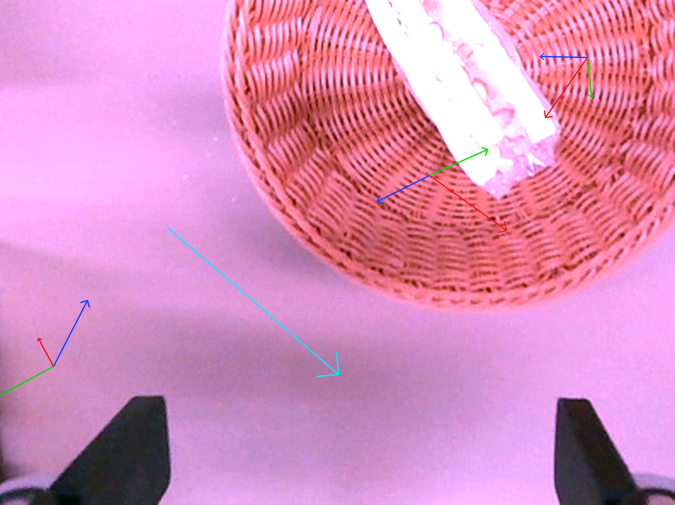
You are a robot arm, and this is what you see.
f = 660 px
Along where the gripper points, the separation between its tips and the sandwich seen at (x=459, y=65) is 182 mm.
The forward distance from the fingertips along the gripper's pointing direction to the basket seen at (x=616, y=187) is 265 mm.
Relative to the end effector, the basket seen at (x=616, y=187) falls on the right.
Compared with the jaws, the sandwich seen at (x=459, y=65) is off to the right.
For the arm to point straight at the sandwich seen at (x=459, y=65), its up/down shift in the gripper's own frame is 88 mm up.
